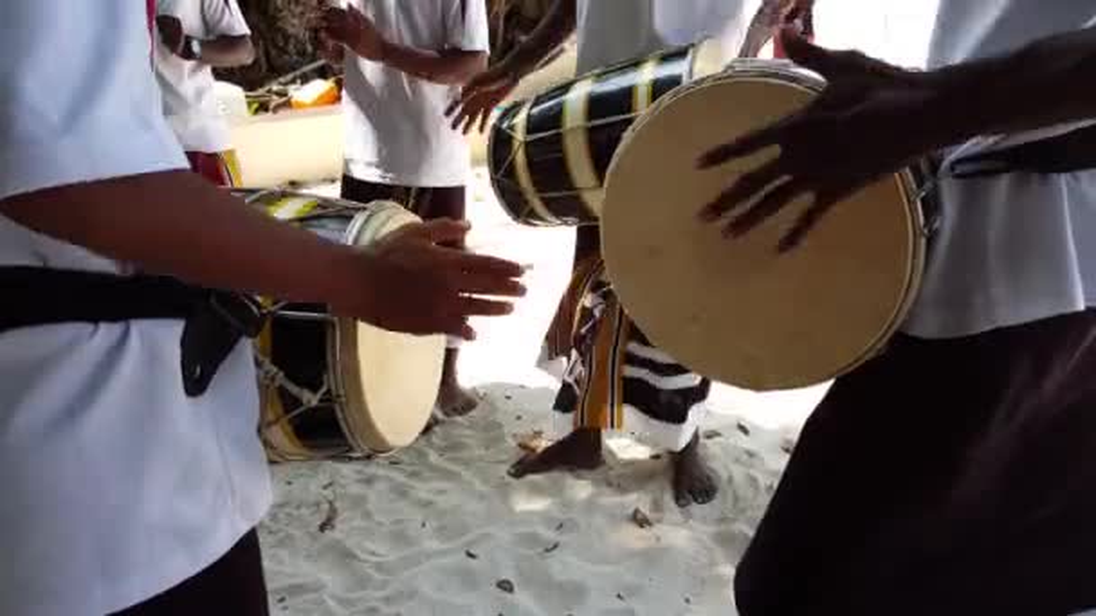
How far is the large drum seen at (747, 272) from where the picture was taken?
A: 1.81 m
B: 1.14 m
A
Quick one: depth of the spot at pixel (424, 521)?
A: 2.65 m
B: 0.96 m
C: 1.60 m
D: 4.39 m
A
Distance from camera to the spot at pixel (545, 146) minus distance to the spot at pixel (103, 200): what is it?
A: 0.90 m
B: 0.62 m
A
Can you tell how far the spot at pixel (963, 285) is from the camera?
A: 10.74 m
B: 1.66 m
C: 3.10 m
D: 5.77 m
B
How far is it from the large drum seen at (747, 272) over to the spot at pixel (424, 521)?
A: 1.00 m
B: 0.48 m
A
